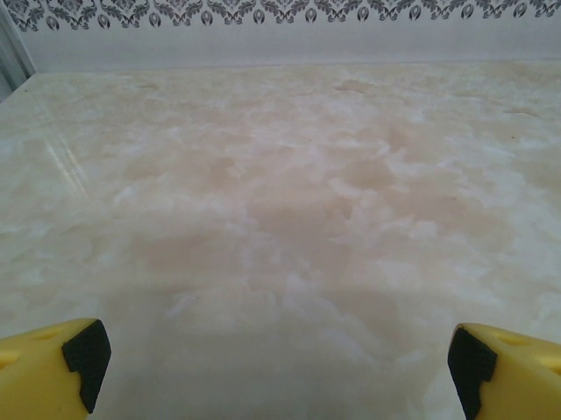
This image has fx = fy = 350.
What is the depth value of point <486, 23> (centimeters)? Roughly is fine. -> 40
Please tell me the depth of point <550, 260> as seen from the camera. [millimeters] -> 197
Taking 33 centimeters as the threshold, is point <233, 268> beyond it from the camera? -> no
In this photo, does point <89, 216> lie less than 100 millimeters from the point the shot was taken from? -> no
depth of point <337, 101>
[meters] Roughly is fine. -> 0.33
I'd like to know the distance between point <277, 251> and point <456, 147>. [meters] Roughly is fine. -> 0.18
